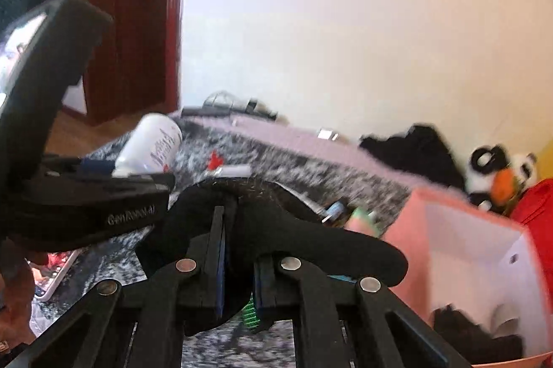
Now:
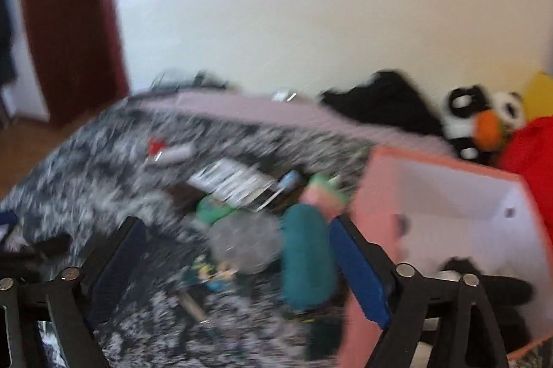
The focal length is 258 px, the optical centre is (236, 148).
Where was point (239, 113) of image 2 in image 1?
[290, 144]
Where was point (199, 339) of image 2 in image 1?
[251, 336]
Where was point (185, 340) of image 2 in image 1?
[237, 336]
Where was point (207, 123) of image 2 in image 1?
[262, 148]
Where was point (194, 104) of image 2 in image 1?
[248, 129]
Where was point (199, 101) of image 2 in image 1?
[253, 126]
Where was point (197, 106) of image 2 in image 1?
[252, 131]
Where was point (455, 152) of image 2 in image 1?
[473, 204]
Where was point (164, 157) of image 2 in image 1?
[224, 172]
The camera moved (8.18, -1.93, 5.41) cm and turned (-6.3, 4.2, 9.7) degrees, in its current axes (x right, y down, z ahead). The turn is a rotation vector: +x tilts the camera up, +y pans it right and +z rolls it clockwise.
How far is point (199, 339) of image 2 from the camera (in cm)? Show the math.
In image 1: (251, 336)
Lens distortion: too large to triangulate
Estimated depth ≈ 24.5 cm
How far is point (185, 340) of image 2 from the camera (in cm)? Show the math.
In image 1: (237, 336)
Lens distortion: too large to triangulate
Estimated depth ≈ 24.3 cm
